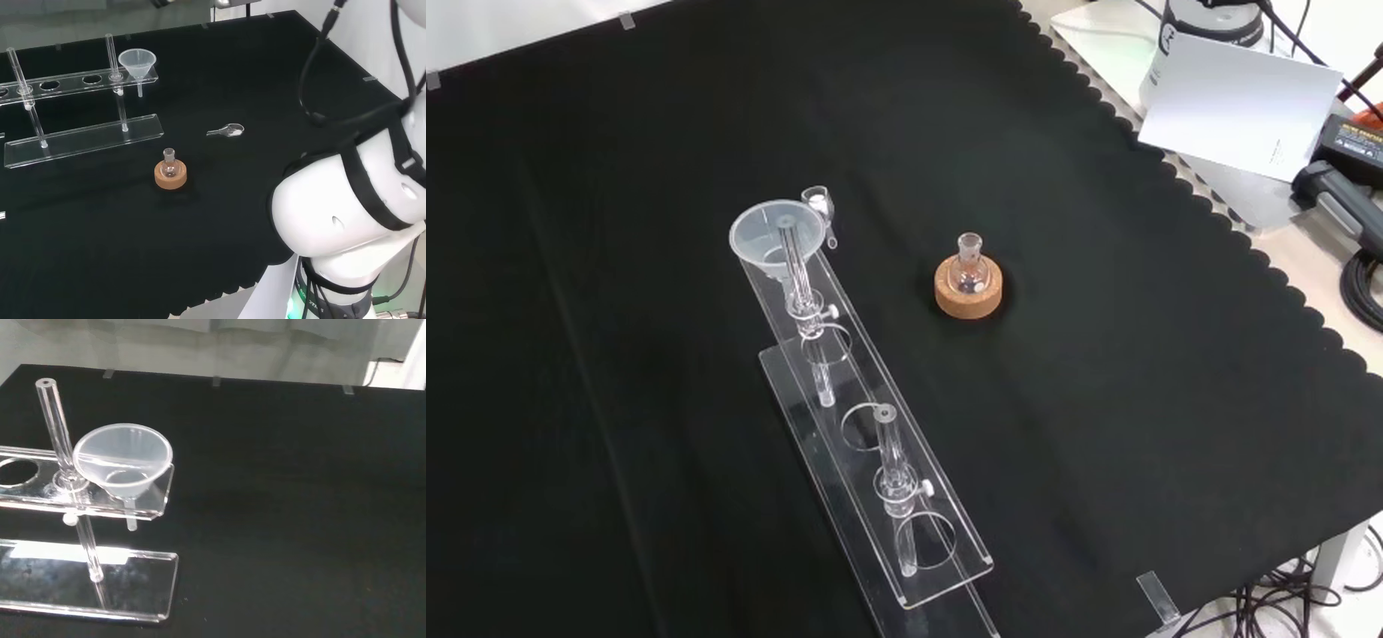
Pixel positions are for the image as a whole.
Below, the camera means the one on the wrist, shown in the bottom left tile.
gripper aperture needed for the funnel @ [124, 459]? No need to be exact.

The width of the funnel @ [124, 459] is 8 cm.

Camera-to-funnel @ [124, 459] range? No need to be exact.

The funnel @ [124, 459] appears at a camera distance of 41 cm.

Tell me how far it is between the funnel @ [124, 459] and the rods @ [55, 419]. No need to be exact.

The estimated distance from the rods @ [55, 419] to the funnel @ [124, 459] is 8 cm.

